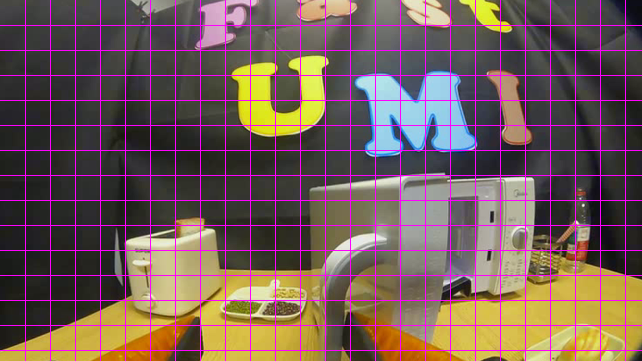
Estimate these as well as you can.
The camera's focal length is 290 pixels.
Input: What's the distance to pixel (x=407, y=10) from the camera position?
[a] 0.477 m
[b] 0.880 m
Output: b
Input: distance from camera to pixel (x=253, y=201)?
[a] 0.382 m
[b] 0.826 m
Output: b
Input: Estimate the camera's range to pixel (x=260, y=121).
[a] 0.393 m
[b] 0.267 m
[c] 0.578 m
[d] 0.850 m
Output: d
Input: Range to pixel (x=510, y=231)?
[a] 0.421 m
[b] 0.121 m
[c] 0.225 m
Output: a
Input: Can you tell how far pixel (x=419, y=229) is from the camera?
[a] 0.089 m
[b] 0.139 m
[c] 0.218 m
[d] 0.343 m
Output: b
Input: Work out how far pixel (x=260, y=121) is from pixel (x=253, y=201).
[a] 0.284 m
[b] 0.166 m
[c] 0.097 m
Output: a
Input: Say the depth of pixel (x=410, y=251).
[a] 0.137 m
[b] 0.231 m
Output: a
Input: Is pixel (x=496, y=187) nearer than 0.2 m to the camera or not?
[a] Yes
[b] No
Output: b
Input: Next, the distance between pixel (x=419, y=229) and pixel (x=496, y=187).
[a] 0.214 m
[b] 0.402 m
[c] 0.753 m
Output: b
